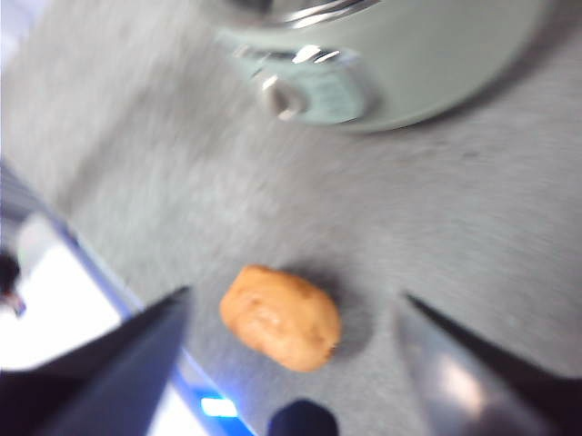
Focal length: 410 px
So is the pot at [401, 64] closer to the fingertips, or the potato at [281, 317]? Reply in plain English. Answer: My pick is the potato.
